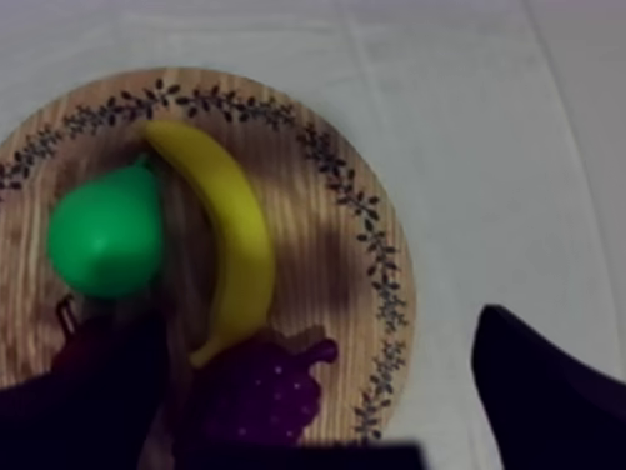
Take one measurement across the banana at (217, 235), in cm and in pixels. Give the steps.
True size: about 12.9 cm
Edges: (196, 127), (239, 342)
Size in pixels = sqrt((239 - 196)^2 + (342 - 127)^2) = 219 px
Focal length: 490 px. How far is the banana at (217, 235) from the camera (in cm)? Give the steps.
Depth = focal length * true size / size in pixels = 490 * 12.9 / 219 = 28.9 cm
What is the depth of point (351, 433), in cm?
30.1
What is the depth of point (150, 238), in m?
0.23
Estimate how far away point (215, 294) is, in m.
0.27
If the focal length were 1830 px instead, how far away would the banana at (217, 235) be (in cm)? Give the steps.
Depth = focal length * true size / size in pixels = 1830 * 12.9 / 219 = 107.8 cm
